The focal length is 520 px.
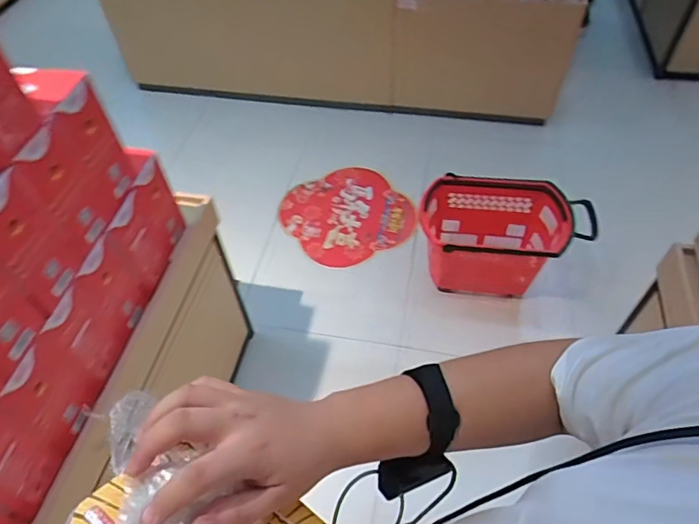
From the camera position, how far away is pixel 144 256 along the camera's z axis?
109.2 centimetres

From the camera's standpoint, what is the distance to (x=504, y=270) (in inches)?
64.85

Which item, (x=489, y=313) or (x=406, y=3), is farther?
(x=406, y=3)

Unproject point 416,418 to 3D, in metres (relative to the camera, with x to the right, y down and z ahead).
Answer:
(0.055, 0.130, 0.426)

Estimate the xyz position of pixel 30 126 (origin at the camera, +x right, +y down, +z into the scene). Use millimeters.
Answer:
(-478, -203, 772)

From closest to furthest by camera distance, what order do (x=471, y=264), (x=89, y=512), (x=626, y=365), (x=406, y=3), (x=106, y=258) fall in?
(x=89, y=512) < (x=626, y=365) < (x=106, y=258) < (x=471, y=264) < (x=406, y=3)

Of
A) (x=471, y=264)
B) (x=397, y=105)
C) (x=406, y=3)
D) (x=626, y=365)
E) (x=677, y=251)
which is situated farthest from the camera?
(x=397, y=105)

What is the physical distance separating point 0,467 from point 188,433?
2.131 ft

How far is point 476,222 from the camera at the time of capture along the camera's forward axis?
1.73 metres

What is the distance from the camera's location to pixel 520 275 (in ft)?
5.44

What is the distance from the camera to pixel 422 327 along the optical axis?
1.73 m

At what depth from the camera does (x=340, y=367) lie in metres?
1.76

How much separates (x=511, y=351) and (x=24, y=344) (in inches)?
29.14

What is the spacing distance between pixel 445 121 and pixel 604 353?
6.651ft

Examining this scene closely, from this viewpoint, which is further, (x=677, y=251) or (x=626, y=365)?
(x=677, y=251)

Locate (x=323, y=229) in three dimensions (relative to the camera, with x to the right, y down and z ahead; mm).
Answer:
(-100, -125, 2008)

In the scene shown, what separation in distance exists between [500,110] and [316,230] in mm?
1109

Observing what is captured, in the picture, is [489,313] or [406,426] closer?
[406,426]

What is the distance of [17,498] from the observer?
0.84 m

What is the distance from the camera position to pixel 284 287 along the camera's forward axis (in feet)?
6.05

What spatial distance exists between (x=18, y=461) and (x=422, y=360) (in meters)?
1.18

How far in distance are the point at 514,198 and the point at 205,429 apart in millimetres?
1473

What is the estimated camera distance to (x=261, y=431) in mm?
369
